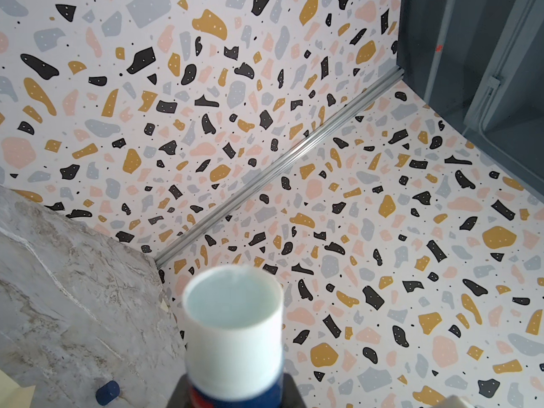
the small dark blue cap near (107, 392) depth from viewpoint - 0.389m
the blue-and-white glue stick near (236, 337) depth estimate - 0.056m
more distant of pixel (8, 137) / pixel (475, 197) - pixel (475, 197)
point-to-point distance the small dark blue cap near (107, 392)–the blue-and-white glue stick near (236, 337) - 0.482m
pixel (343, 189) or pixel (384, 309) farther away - pixel (343, 189)
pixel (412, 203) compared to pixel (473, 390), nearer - pixel (473, 390)
